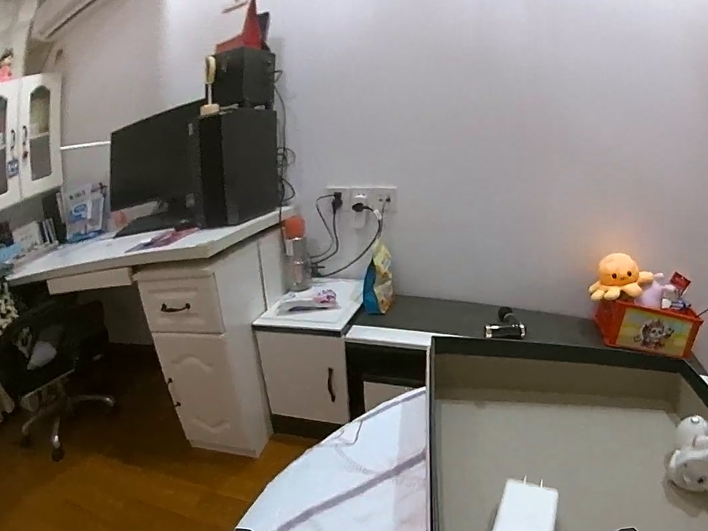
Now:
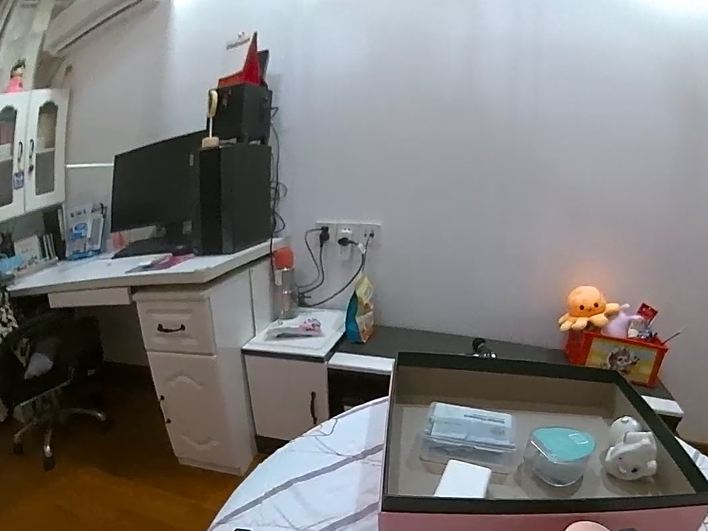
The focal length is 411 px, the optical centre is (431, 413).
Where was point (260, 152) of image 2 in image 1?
[264, 117]
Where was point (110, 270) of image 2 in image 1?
[110, 250]
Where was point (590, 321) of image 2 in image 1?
[622, 290]
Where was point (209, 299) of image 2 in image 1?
[214, 274]
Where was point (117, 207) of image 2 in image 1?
[116, 185]
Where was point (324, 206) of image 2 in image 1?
[335, 171]
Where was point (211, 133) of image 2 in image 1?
[210, 101]
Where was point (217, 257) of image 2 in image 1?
[221, 230]
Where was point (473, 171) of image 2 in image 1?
[495, 132]
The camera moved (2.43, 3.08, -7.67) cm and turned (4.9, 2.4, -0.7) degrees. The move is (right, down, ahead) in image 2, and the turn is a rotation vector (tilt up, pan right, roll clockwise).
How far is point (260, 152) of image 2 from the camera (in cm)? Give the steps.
Same point in image 1: (264, 117)
Lens distortion: too large to triangulate
Depth ≈ 108.5 cm
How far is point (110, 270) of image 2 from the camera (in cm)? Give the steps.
Same point in image 1: (110, 250)
Lens distortion: too large to triangulate
Depth ≈ 102.8 cm
